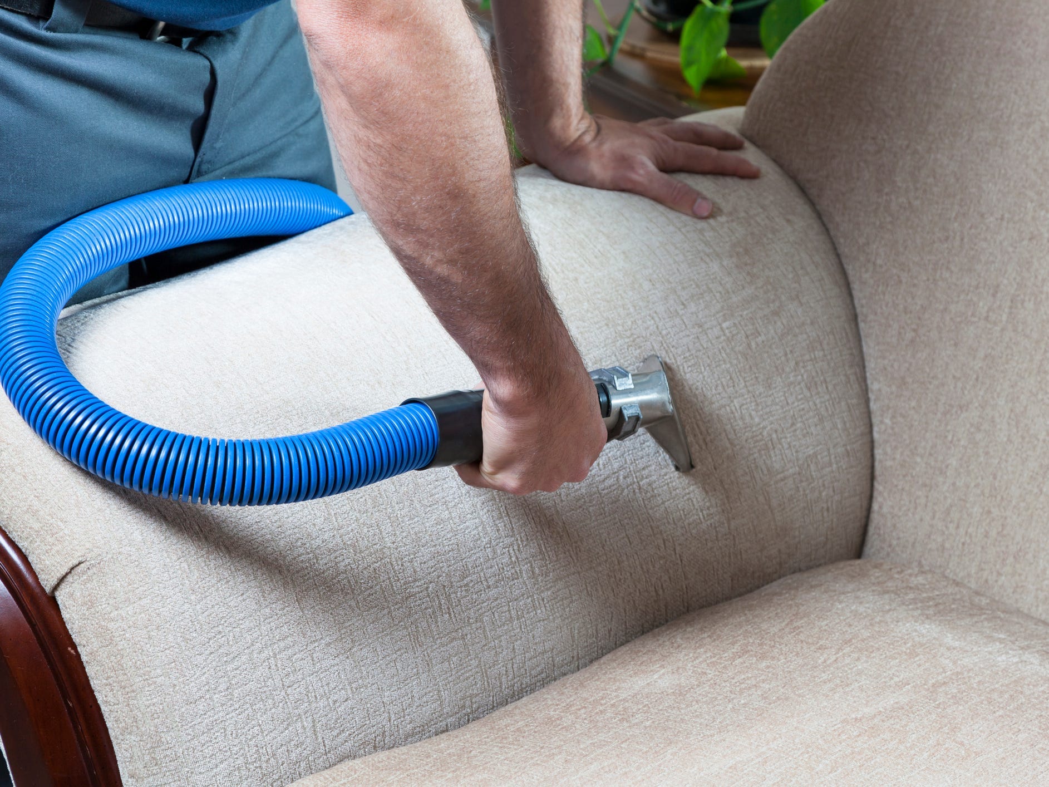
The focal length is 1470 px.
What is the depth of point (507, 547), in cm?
110.5
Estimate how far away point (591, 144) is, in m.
1.329
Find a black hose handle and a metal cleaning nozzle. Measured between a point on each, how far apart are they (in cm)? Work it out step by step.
Black hose handle: pixel (468, 425), depth ≈ 102.1 cm
Metal cleaning nozzle: pixel (642, 407), depth ≈ 111.9 cm
Gap in the image plane ≈ 12.9 cm
Depth gap = 111.9 - 102.1 = 9.8 cm
Total distance = √(gap in the image plane² + depth gap²) = √(12.9² + 9.8²) = 16.2 cm
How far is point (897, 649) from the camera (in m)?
1.091
